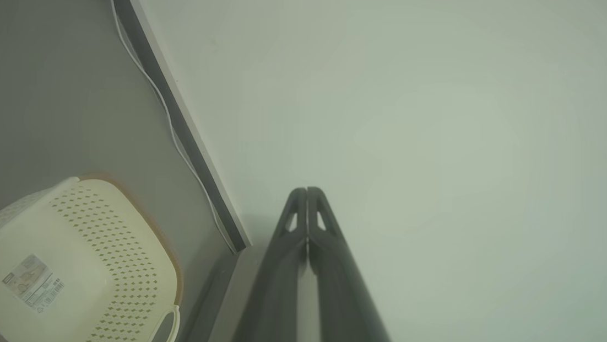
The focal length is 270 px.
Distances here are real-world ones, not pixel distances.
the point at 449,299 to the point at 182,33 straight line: 130 cm.
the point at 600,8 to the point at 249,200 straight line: 104 cm.
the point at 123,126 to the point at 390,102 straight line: 66 cm.
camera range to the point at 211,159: 88 cm.
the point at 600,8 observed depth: 53 cm.
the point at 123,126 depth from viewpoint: 65 cm.
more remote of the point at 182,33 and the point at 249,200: The point at 249,200.
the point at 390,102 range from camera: 70 cm.
